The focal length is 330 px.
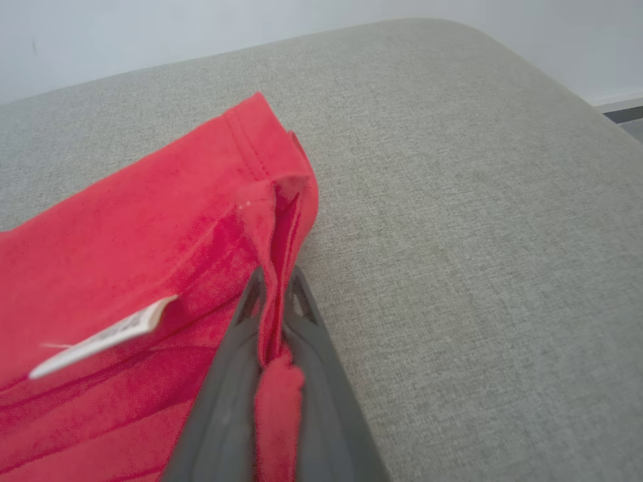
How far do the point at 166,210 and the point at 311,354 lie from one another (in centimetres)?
11.3

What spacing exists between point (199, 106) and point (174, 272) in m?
0.143

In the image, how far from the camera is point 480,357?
11.9cm

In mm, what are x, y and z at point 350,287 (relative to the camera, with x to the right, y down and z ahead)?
(12, 19, 135)

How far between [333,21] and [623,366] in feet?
1.528

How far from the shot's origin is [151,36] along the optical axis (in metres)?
0.392

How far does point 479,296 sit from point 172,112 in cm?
21.5

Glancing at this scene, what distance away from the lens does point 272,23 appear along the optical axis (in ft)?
1.381

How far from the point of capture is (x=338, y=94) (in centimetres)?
22.8

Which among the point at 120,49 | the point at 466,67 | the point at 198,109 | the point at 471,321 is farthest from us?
the point at 120,49

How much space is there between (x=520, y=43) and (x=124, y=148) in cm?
58.5

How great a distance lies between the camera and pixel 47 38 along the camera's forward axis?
0.358m

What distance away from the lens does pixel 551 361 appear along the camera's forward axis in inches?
4.64

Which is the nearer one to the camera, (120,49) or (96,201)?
(96,201)

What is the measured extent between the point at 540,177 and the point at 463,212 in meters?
0.050

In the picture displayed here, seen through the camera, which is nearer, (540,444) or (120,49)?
(540,444)

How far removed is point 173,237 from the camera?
142 mm

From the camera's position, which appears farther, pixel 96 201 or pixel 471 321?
pixel 96 201

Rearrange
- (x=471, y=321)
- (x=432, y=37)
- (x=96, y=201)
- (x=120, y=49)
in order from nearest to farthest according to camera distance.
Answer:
(x=471, y=321) < (x=96, y=201) < (x=432, y=37) < (x=120, y=49)

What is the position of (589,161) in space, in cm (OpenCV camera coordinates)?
(13.9, -4.2, 18.4)

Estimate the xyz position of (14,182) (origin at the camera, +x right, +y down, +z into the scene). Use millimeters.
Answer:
(-185, -36, 179)

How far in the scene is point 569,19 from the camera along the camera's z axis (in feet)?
1.713

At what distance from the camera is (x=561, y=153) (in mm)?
187
